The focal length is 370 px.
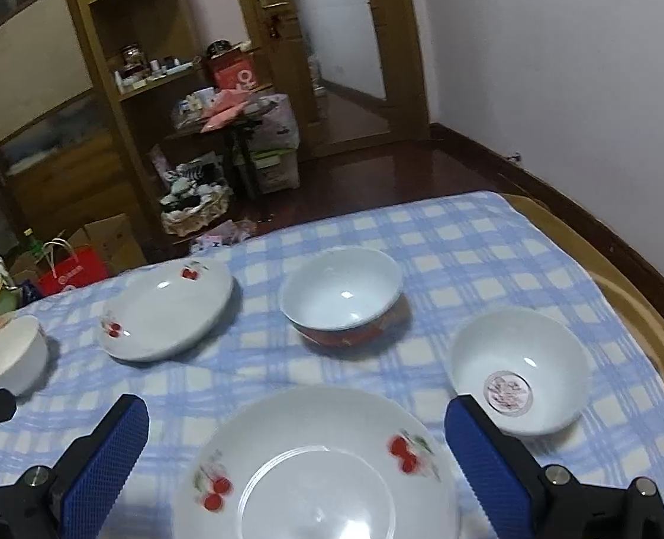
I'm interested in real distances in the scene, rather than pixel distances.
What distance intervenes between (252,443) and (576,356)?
0.255 metres

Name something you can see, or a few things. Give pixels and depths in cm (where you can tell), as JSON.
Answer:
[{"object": "red-sided bowl", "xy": [343, 295], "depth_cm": 36.1}, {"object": "plain white bowl", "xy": [12, 353]}]

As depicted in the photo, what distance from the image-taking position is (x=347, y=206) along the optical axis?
1.519m

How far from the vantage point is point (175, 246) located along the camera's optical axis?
131.5 cm

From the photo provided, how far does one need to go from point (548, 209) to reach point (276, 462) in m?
1.434

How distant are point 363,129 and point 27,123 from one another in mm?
1767

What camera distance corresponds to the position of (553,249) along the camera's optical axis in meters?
0.399

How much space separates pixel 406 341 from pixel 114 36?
1.606m

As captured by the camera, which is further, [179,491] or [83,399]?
[83,399]

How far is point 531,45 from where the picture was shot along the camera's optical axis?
3.389 feet

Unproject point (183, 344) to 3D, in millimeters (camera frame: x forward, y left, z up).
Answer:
(341, 149, -74)

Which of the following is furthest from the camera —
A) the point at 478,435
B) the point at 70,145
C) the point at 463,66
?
the point at 463,66

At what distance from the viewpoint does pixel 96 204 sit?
1311mm

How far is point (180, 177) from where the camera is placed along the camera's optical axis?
1.375 meters

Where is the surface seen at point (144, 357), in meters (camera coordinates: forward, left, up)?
(0.329, 0.190, -0.088)

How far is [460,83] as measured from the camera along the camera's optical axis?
1.638 metres

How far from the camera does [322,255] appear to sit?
0.368 m

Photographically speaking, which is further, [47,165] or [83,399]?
[47,165]
